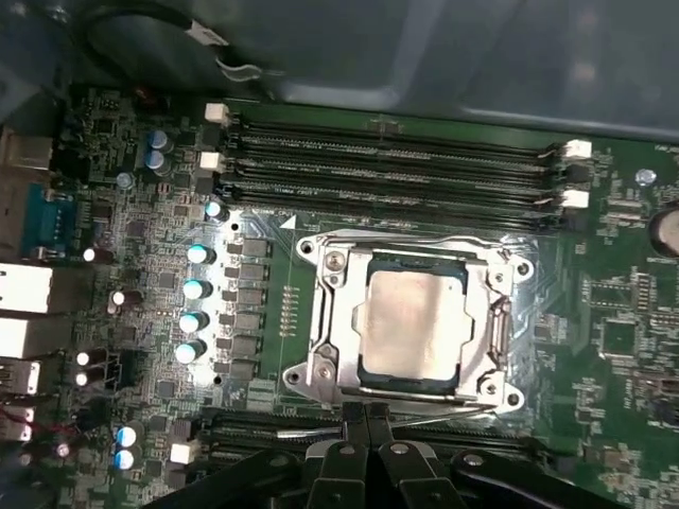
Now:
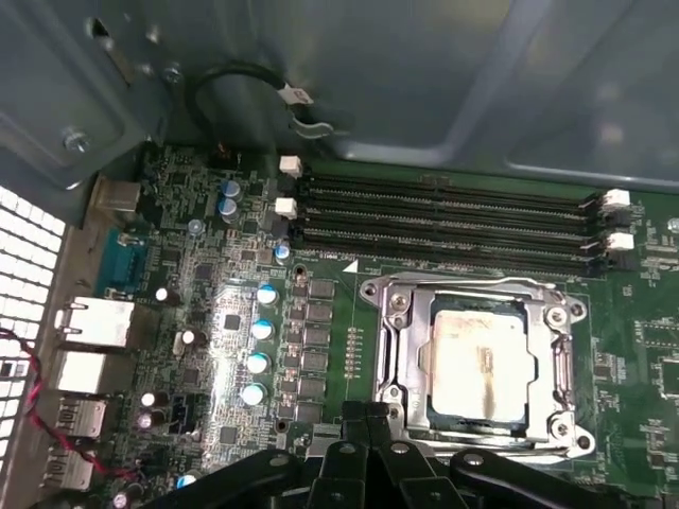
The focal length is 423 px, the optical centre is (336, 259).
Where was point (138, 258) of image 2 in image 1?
[67, 214]
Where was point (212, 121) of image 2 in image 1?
[127, 63]
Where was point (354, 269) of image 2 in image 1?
[292, 226]
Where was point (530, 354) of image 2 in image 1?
[468, 315]
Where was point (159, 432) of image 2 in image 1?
[100, 386]
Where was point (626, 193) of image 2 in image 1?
[588, 144]
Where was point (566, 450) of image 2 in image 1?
[494, 407]
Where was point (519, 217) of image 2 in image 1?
[471, 169]
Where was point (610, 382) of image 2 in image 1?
[549, 342]
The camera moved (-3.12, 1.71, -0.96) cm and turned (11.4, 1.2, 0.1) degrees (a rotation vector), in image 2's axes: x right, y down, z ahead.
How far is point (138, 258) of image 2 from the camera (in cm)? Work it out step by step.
In image 1: (67, 214)
Lens distortion: small
With the camera's turn undone = (67, 214) rotated by (-11.4, -1.2, -0.1) degrees = (55, 299)
Shift in x = 55 − 138 = -83 px
Pixels from centre = 55 − 336 = -281 px
Depth = (focal length × move right − pixels from centre × move ahead) / shift = (423 × (-3.12) − (-281) × (-0.96)) / (-83) = (-1319.76 − 269.76) / (-83) = -1589.52 / (-83) = 19.2 cm
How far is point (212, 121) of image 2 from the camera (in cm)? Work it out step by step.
In image 1: (127, 63)
Lens distortion: small
With the camera's turn undone = (127, 63) rotated by (-11.4, -1.2, -0.1) degrees = (130, 157)
Shift in x = 130 − 212 = -82 px
Pixels from centre = 130 − 336 = -206 px
Depth = (focal length × move right − pixels from centre × move ahead) / shift = (423 × (-3.12) − (-206) × (-0.96)) / (-82) = (-1319.76 − 197.76) / (-82) = -1517.52 / (-82) = 18.5 cm
